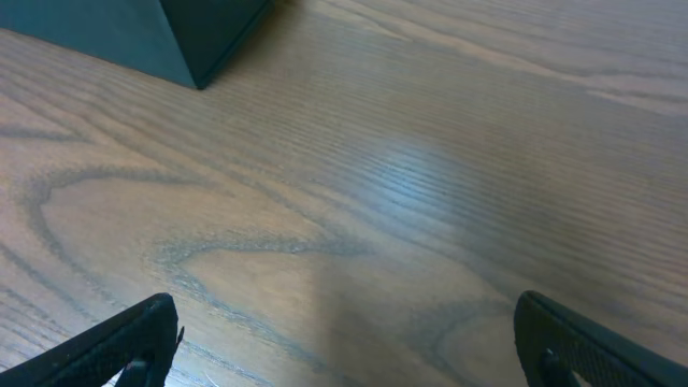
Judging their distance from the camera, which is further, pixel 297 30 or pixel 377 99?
pixel 297 30

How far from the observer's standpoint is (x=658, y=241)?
0.665ft

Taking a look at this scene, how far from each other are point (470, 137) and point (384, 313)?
5.19 inches

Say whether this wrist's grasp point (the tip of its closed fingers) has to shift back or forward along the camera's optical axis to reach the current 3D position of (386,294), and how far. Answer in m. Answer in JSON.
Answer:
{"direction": "forward", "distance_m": 0.089}

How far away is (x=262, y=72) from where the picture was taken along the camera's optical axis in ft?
0.85

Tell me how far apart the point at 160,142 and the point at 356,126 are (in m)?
0.13

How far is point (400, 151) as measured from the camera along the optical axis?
228mm

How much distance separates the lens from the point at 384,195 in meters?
0.21

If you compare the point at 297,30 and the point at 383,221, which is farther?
the point at 297,30

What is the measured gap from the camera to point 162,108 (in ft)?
0.79

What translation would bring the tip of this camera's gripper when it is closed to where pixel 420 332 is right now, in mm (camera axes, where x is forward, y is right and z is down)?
(80, 40, 36)

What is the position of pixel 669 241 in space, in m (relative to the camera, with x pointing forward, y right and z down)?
(0.203, 0.193, 0.029)

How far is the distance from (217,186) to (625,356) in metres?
0.20

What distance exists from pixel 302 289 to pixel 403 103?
5.75 inches

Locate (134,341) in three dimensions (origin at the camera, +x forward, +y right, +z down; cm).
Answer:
(7.7, -4.6, 3.3)

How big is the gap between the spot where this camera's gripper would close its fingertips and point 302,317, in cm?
8.9

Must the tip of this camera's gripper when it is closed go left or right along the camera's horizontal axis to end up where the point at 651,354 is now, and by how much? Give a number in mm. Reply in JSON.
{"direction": "right", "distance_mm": 56}

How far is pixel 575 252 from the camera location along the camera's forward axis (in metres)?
0.20

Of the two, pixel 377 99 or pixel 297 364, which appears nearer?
pixel 297 364

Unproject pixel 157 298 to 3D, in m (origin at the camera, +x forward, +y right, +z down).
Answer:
(0.088, -0.047, 0.027)

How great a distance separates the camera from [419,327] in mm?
176

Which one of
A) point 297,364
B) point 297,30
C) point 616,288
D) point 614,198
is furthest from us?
point 297,30

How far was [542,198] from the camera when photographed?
0.21 m

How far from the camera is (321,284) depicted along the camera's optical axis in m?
0.18

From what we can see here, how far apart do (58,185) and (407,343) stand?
0.22m

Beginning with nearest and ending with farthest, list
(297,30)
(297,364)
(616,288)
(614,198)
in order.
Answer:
(297,364) < (616,288) < (614,198) < (297,30)

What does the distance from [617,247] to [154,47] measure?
0.31 m
